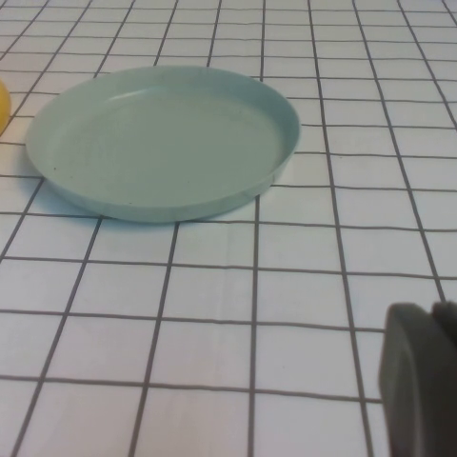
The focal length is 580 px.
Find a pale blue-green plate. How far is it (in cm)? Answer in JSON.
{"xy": [152, 143], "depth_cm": 42.5}
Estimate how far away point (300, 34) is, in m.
0.579
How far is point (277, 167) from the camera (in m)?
0.377
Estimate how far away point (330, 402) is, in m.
0.265
